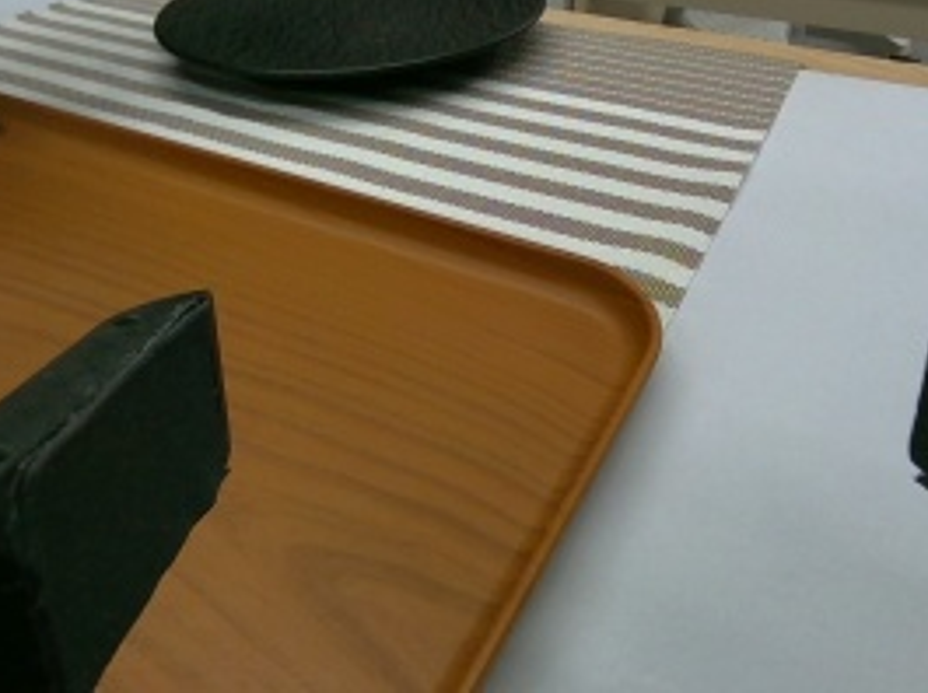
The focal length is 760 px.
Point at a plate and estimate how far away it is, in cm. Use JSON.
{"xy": [337, 19], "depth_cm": 43.6}
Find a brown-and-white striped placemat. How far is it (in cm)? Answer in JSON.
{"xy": [579, 145], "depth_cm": 32.3}
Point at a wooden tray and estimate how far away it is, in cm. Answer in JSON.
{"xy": [442, 351], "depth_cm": 21.6}
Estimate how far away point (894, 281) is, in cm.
24.4
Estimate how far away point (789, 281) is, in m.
0.245
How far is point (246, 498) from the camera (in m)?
0.176
